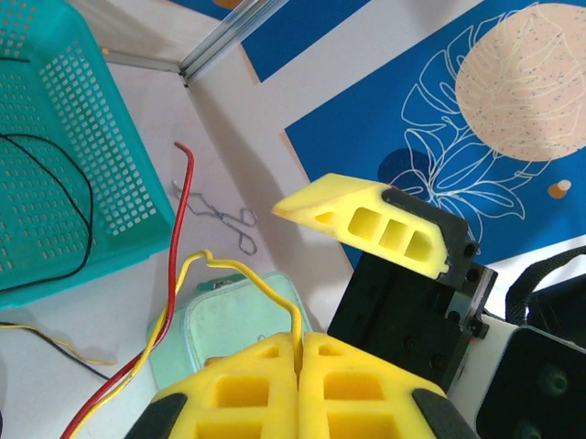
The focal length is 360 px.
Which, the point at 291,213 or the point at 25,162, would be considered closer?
the point at 291,213

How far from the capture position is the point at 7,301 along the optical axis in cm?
28.9

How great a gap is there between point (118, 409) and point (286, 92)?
62.1 centimetres

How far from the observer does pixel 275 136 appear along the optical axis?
2.581 ft

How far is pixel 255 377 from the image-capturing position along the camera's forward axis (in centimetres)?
7.1

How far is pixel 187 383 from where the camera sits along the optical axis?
0.067 meters

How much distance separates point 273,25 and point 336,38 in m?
0.141

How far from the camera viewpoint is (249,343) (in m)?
0.511

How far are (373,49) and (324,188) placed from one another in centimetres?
62.3

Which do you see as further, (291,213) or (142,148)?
(142,148)

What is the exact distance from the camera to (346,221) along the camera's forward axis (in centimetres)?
12.5

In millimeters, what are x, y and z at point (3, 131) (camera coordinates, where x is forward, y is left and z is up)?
(432, 352, 106)

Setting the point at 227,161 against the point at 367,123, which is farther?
the point at 227,161

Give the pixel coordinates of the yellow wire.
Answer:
[245, 273]

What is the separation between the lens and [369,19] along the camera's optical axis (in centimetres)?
65.0

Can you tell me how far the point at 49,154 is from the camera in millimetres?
468

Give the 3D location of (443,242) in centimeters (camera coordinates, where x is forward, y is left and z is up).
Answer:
(13.7, -5.7, -0.9)

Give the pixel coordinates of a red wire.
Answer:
(180, 220)

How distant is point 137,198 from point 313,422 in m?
0.464
